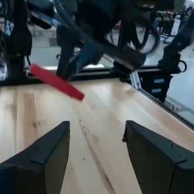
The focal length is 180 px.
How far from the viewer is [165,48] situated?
730mm

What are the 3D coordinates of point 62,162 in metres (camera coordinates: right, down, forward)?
(-0.016, 0.030, 0.079)

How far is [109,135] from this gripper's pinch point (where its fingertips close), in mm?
247

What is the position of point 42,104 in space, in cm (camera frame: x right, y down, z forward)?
(-14.0, 2.0, 43.7)

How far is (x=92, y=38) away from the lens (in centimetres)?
23.0

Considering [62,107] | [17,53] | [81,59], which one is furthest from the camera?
[17,53]

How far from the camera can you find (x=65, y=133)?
85 mm

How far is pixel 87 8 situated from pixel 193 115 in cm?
207.5

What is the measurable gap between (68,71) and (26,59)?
1.202 ft

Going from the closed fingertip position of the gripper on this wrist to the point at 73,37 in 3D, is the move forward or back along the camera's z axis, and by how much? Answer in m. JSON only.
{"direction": "forward", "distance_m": 0.118}

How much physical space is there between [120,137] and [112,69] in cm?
35.0

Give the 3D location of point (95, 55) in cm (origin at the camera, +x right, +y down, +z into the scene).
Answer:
(-0.3, -5.6, 23.6)

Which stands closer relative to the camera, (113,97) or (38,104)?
(38,104)

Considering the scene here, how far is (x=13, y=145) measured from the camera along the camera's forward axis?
0.301 m

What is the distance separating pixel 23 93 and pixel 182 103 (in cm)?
213.7

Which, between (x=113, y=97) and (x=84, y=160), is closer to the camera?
(x=84, y=160)

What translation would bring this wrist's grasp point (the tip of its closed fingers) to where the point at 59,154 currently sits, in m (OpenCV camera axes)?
(-0.018, 0.005, -0.037)

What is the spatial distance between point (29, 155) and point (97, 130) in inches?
12.06

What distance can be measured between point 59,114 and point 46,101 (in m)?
0.076

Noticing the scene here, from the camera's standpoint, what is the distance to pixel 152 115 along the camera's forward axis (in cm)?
43.2

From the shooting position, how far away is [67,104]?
447mm

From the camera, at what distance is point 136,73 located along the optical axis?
58.9 centimetres

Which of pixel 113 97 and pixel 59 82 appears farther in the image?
pixel 113 97

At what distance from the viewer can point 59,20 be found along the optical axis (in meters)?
0.246

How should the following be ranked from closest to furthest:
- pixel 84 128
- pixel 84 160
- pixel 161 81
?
pixel 84 160 → pixel 84 128 → pixel 161 81

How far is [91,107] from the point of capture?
443 mm

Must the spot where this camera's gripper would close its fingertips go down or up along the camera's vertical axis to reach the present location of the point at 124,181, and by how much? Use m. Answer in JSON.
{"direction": "down", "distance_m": 0.105}
